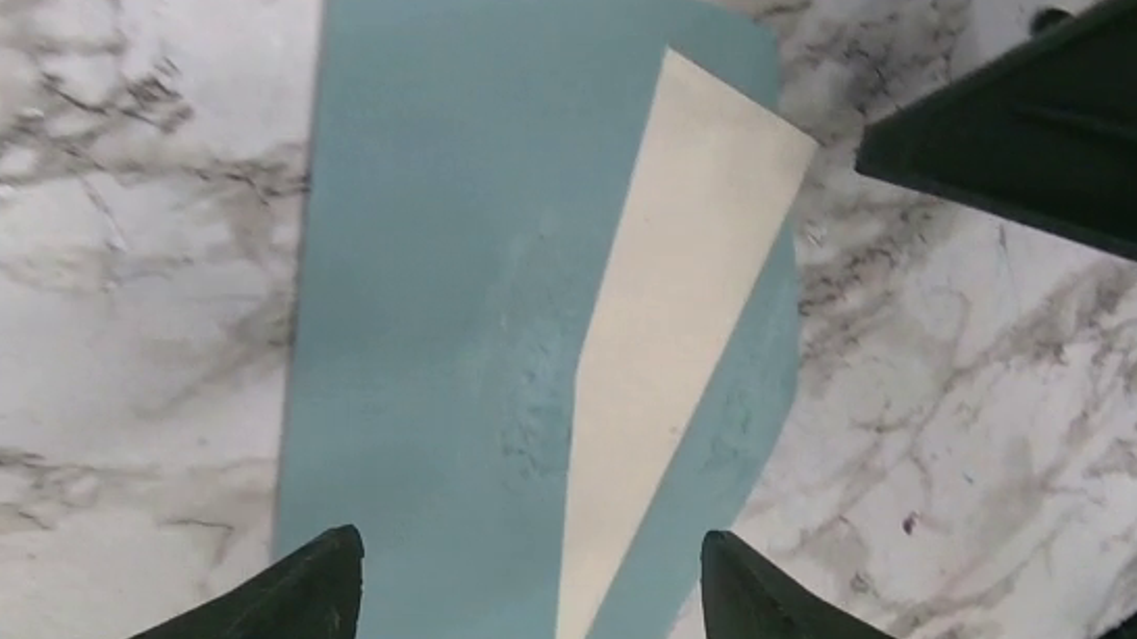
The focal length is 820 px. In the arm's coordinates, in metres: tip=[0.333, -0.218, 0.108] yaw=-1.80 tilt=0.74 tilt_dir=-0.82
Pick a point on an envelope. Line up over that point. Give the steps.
Envelope: at (446, 352)
Where the gripper would land: (393, 429)
Offset right in the image ≈ 0.017 m
Offset up in the image ≈ 0.020 m
Image right, in the arm's axes = (cos(yaw), sin(yaw)) = (cos(-1.80), sin(-1.80)) = (-0.227, -0.974)
Image up, in the arm's axes = (-sin(yaw), cos(yaw)) = (0.974, -0.227)
Move = offset right * image right + offset up * image up = 0.017 * (-0.227, -0.974) + 0.020 * (0.974, -0.227) = (0.016, -0.021) m
New position = tip + move = (0.333, -0.218) + (0.016, -0.021) = (0.349, -0.239) m
Length of the move = sqrt(0.016^2 + (-0.021)^2) = 0.026 m
Already lined up (within 0.02 m)? 0.026 >= 0.02, so no
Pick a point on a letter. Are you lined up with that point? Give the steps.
Letter: at (669, 311)
Where the gripper would land: (393, 429)
Offset right in the image ≈ 0.091 m
Offset up in the image ≈ 0.027 m
Image right, in the arm's axes = (cos(yaw), sin(yaw)) = (cos(-1.80), sin(-1.80)) = (-0.227, -0.974)
Image up, in the arm's axes = (-sin(yaw), cos(yaw)) = (0.974, -0.227)
Move = offset right * image right + offset up * image up = 0.091 * (-0.227, -0.974) + 0.027 * (0.974, -0.227) = (0.006, -0.095) m
New position = tip + move = (0.333, -0.218) + (0.006, -0.095) = (0.339, -0.313) m
Length of the move = sqrt(0.006^2 + (-0.095)^2) = 0.095 m
Lined up (within 0.02 m)? 0.095 >= 0.02, so no
